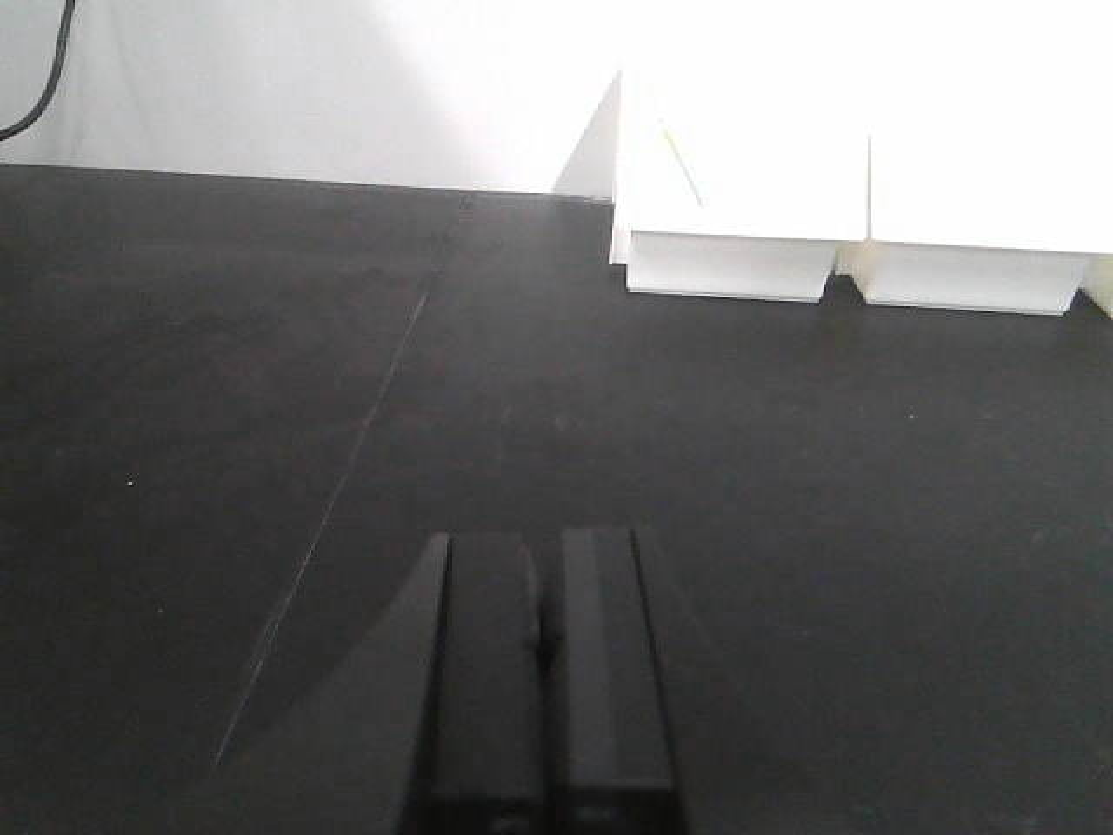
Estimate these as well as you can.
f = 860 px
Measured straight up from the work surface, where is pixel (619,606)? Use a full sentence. Pixel (619,606) is 17.7 centimetres above the work surface.
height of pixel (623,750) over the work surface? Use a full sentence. Relative to the work surface, the height of pixel (623,750) is 18.1 centimetres.
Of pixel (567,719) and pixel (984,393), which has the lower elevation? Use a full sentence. The one that's lower is pixel (984,393).
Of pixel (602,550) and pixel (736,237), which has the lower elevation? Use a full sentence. Of pixel (602,550) and pixel (736,237), pixel (736,237) is lower.
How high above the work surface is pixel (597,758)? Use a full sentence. Pixel (597,758) is 18.1 centimetres above the work surface.
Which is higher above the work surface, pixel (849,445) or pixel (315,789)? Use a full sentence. Of pixel (849,445) and pixel (315,789), pixel (315,789) is higher.
